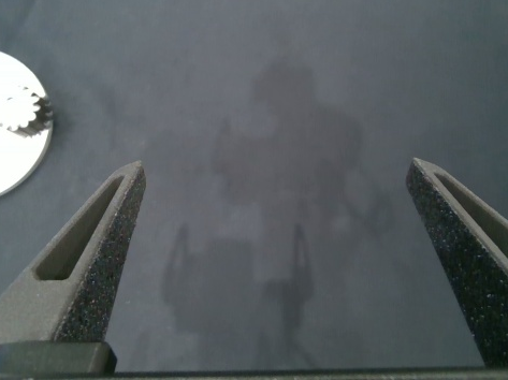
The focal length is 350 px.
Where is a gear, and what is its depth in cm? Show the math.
Pixel: (19, 115)
Endpoints: (10, 96), (29, 135)
Size in the image = √((29 − 10)² + (135 − 96)²) = 43 px
Physical size ≈ 3.4 cm
Depth = focal length × physical size / size in the image = 350 × 3.4 / 43 = 27.7 cm
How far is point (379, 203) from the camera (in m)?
0.325
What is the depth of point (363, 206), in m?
0.323
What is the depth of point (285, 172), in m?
0.322
